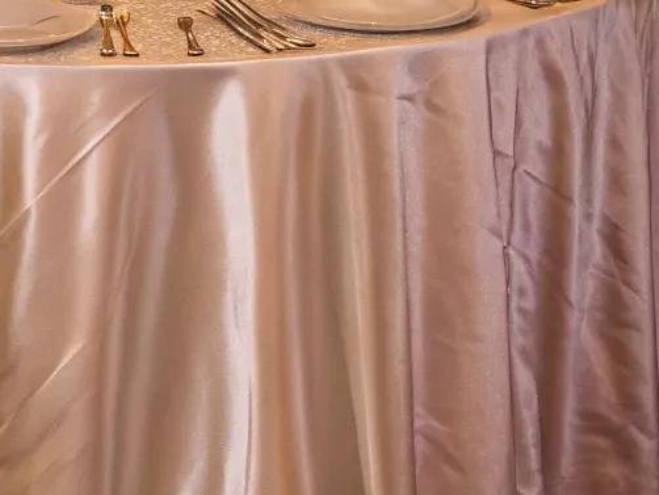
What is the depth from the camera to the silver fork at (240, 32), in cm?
258.0
